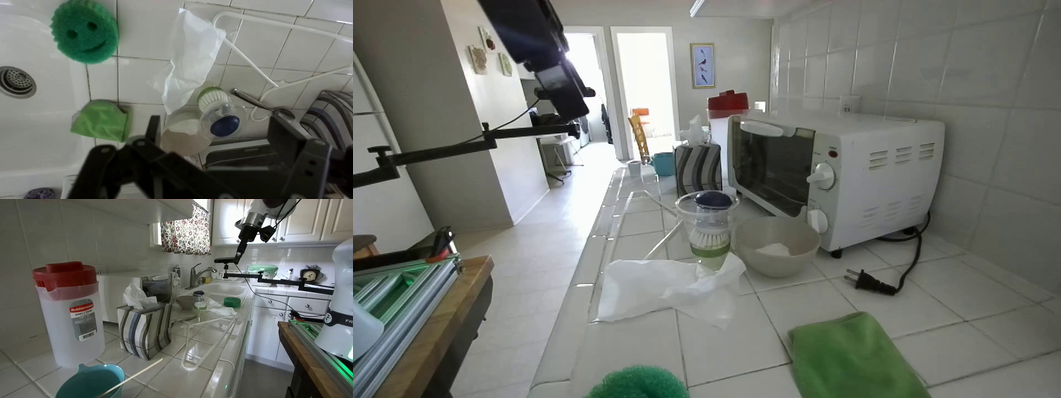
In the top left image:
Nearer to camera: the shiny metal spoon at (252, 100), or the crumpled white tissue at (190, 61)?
the crumpled white tissue
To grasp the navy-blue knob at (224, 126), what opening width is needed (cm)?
5.7 cm
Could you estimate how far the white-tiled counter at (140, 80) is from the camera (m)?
0.425 m
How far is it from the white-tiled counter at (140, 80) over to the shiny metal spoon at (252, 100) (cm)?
27.0 cm
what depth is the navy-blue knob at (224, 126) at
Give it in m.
0.373 m
